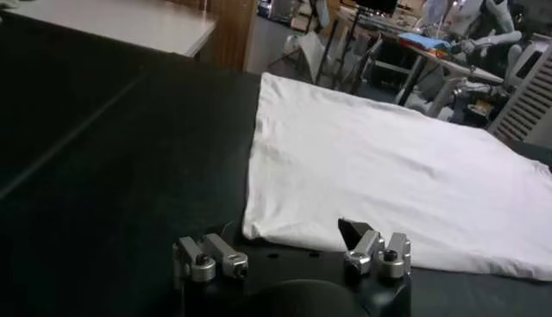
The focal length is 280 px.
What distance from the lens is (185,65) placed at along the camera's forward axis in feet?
1.860

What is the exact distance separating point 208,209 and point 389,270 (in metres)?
0.181

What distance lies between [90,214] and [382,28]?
2.648 m

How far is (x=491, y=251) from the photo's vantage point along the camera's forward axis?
1.083 feet

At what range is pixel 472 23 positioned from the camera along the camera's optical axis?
8.105 feet

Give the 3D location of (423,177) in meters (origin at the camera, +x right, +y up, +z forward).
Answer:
(0.226, -0.026, 0.437)

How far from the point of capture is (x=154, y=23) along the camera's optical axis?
77.6 cm

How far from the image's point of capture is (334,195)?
0.346 metres

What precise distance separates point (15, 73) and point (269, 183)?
1.273 ft

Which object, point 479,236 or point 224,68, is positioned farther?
point 224,68

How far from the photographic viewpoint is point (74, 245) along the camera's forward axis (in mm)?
216

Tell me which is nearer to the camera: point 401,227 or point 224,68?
point 401,227

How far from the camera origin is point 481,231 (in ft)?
1.184

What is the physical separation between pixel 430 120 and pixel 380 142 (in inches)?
9.76

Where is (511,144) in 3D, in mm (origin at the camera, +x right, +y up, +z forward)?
(567, 38, 677)

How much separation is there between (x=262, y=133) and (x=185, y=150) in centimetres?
12.1

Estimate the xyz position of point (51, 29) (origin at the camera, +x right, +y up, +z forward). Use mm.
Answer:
(-437, 252, 544)

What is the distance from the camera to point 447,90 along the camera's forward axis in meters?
1.694

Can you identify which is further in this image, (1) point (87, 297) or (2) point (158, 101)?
(2) point (158, 101)

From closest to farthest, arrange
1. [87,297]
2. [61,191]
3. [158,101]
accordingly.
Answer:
[87,297] < [61,191] < [158,101]

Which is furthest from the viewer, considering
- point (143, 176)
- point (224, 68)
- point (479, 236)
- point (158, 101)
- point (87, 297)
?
point (224, 68)

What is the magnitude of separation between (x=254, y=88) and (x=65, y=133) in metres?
0.326

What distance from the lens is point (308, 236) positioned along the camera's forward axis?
275mm
